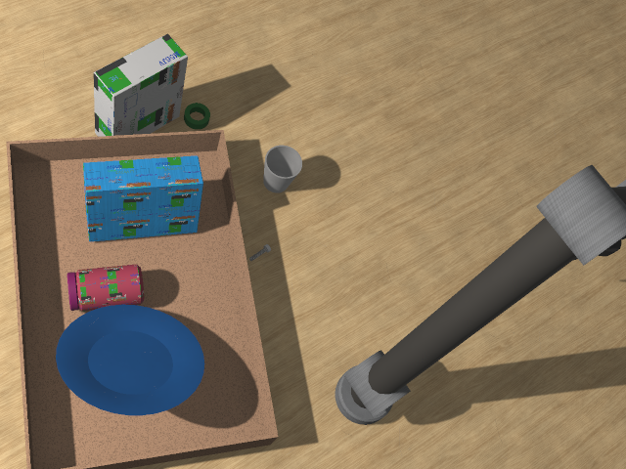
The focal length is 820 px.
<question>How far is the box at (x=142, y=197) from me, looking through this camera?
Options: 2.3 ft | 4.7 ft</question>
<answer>4.7 ft</answer>
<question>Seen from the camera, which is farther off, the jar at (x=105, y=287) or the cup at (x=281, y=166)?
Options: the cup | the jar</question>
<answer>the cup</answer>
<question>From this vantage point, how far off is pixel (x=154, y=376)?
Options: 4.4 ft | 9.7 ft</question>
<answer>4.4 ft</answer>
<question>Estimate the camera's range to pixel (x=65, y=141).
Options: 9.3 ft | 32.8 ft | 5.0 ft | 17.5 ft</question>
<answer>5.0 ft</answer>
